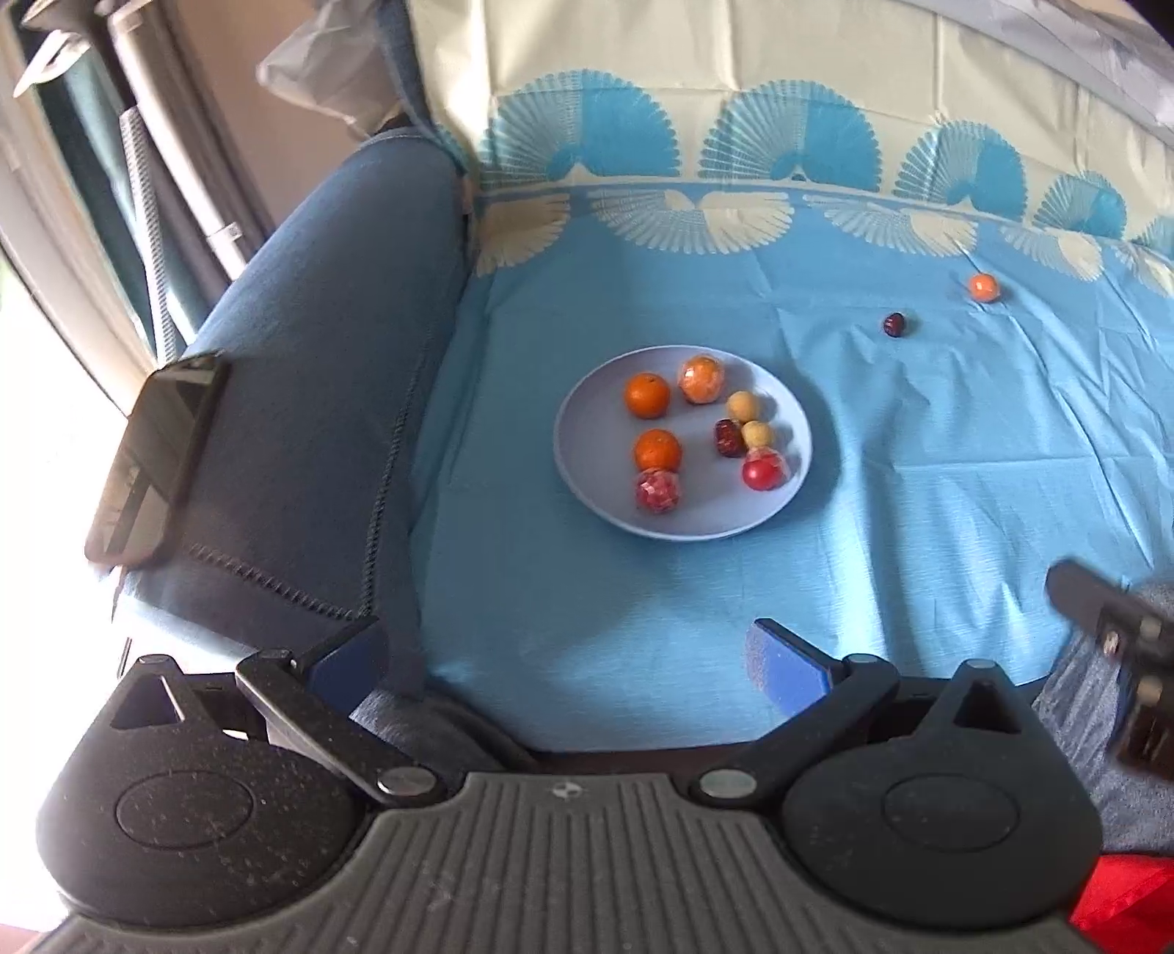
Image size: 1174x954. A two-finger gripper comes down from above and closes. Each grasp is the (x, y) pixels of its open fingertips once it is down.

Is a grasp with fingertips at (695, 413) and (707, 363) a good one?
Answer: Yes

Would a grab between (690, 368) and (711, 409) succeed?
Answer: Yes

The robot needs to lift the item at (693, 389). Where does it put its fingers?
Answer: [[677, 367], [732, 406]]

